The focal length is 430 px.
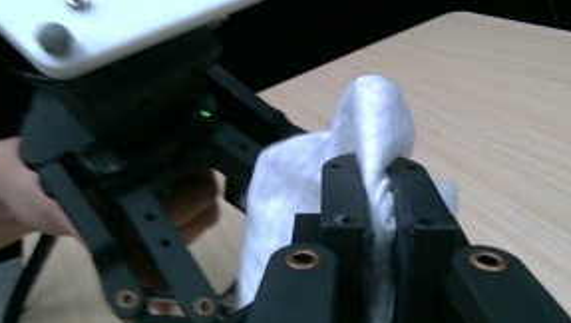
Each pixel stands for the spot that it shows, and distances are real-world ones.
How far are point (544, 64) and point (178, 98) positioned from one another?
420mm

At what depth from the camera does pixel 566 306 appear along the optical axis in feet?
0.704

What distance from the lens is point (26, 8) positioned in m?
0.106

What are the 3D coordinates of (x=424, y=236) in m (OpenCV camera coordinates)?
(0.024, 0.013, 0.072)

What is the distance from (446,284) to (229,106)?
11.9cm

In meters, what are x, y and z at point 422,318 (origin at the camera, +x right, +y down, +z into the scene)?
(0.025, 0.028, 0.076)

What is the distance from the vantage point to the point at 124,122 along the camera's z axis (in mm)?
136

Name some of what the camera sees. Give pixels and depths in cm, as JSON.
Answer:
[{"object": "white tissue", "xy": [373, 130], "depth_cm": 11.0}]

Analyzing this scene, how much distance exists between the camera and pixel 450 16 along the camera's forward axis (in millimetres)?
597

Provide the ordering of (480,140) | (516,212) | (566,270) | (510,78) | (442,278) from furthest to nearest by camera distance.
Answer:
(510,78) > (480,140) > (516,212) > (566,270) > (442,278)

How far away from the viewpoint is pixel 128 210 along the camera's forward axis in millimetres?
142

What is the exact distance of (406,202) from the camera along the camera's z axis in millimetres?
81

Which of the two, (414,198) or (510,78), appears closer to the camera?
(414,198)

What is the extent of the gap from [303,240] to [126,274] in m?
0.073

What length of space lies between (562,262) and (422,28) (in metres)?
0.423

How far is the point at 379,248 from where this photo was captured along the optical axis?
0.087m

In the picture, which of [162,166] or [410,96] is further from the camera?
[410,96]

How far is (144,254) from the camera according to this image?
0.481 feet
